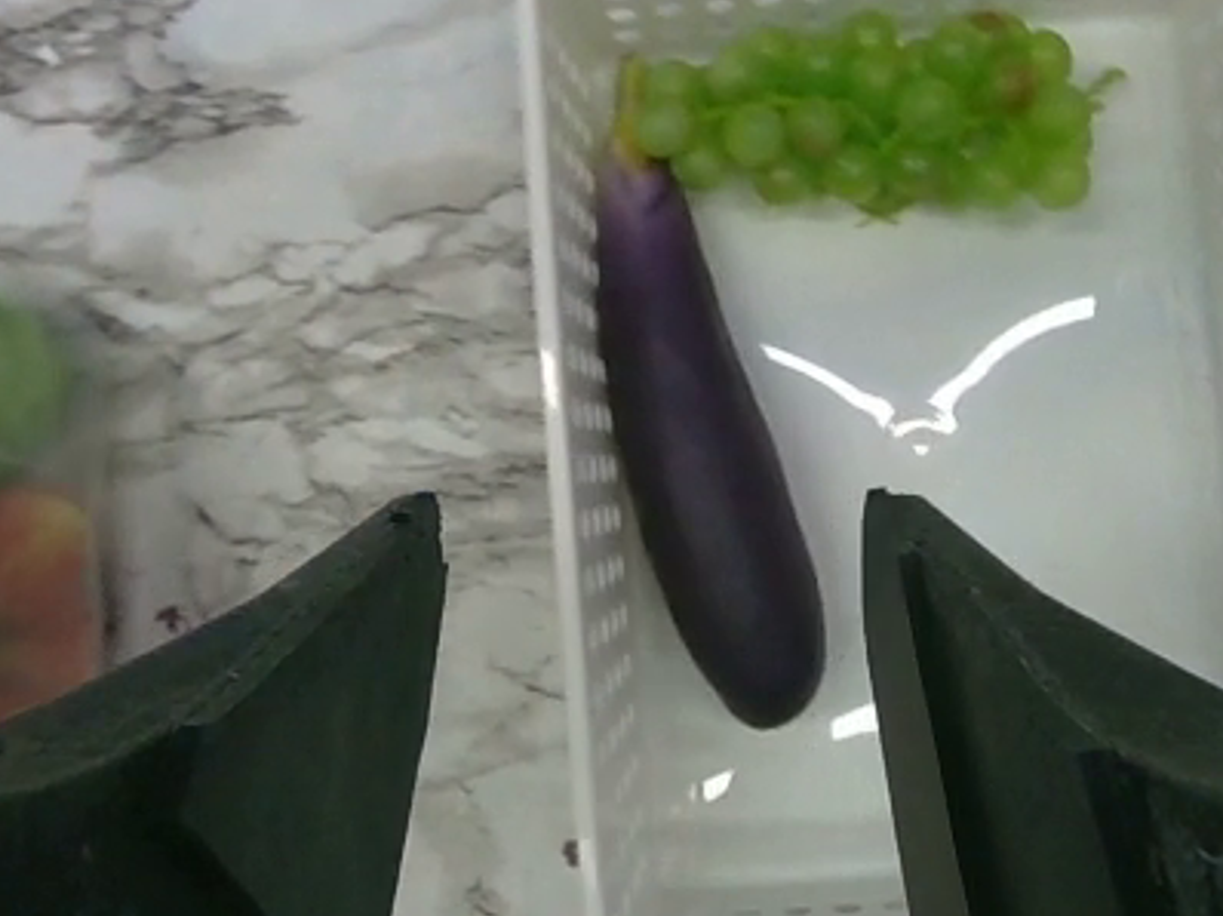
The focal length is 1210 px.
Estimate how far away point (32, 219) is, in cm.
40.5
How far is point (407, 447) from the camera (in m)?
0.39
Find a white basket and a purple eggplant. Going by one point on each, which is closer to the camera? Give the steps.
White basket: at (1129, 382), depth ≈ 38.1 cm
Purple eggplant: at (705, 474), depth ≈ 33.9 cm
Compare the depths: 33.9 < 38.1
Closer: purple eggplant
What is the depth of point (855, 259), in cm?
38.9
